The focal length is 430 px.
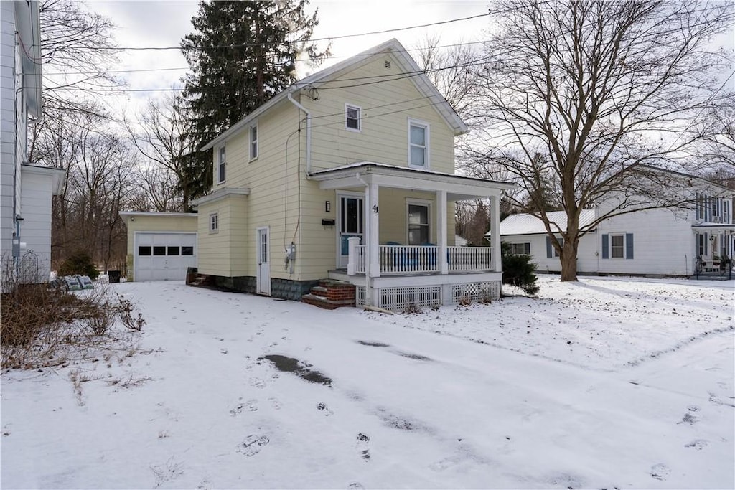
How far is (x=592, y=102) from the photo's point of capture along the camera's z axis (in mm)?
17719

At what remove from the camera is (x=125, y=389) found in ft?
14.8

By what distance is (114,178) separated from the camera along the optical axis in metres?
30.8

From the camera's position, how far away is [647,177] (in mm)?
16812

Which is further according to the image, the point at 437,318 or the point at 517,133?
the point at 517,133

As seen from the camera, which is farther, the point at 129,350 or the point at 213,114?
the point at 213,114

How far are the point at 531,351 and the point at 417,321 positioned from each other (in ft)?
9.21

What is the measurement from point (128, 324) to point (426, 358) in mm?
5139

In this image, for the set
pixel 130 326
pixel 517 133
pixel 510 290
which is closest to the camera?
pixel 130 326

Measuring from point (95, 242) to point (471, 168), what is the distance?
26.4m

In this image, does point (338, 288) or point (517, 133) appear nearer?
point (338, 288)

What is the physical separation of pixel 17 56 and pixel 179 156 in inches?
659

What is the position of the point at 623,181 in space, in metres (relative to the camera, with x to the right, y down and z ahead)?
(10.49, -2.62, 17.62)

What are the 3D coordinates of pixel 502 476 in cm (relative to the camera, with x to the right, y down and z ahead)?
(97, 166, 307)

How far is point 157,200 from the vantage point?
109 feet

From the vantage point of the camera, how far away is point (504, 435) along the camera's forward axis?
3.72 meters

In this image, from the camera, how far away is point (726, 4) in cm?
1427

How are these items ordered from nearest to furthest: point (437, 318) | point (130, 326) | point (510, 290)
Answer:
point (130, 326) < point (437, 318) < point (510, 290)

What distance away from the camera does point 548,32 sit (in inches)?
678

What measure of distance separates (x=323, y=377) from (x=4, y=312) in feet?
14.3

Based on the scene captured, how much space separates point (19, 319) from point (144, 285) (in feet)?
42.3

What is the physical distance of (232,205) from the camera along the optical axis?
1448 centimetres

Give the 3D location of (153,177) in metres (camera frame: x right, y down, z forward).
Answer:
(-16.31, -5.15, 32.84)
